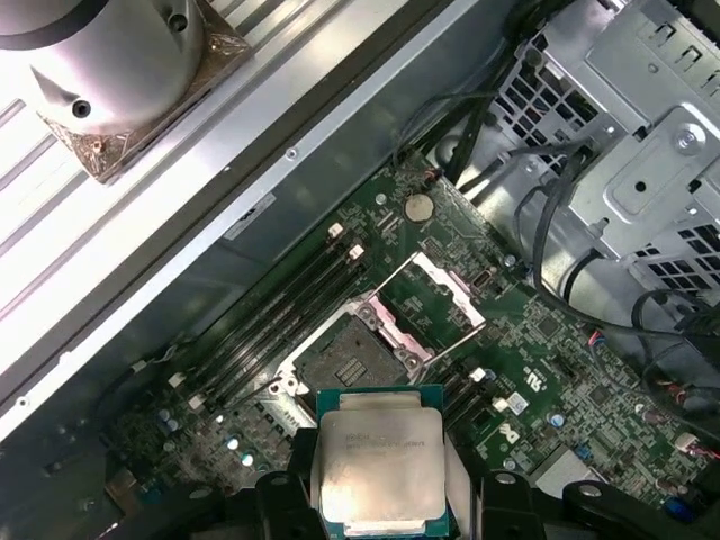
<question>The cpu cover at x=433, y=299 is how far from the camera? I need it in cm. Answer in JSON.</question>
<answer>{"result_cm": 31.5}</answer>
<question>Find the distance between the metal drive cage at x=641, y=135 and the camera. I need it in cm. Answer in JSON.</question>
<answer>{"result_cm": 23.9}</answer>
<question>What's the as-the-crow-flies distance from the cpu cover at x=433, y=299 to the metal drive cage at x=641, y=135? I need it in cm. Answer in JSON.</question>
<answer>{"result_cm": 15.6}</answer>
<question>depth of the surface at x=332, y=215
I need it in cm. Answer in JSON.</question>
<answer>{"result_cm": 32.0}</answer>
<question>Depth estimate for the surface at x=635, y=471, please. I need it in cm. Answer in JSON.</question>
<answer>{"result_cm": 30.3}</answer>
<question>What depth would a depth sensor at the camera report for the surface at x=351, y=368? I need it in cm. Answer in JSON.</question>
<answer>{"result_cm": 31.0}</answer>
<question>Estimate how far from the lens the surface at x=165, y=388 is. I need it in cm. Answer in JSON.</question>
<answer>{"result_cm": 31.4}</answer>
